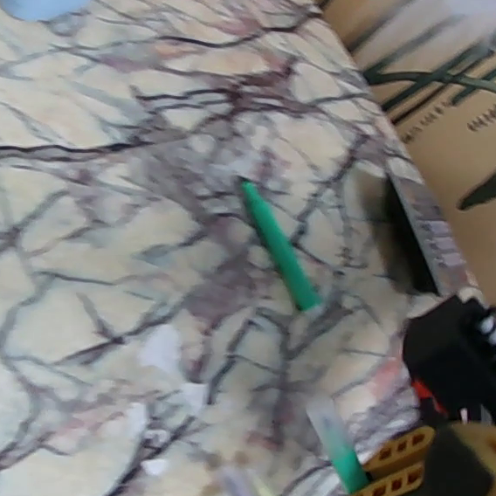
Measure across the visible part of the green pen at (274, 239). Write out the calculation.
Real span ≈ 11.4 cm
Edges: (243, 180), (311, 308)
Span in the image = √((311 - 243)² + (308 - 180)²) = 145 px
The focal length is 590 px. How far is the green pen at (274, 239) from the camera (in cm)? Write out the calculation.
Depth = focal length · real span / span in the image = 590 · 11.4 / 145 = 46.4 cm
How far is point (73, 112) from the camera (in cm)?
39.3
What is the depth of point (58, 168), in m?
0.361
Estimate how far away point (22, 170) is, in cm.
34.3
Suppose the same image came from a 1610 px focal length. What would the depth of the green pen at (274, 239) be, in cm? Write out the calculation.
Depth = focal length · real span / span in the image = 1610 · 11.4 / 145 = 126.6 cm
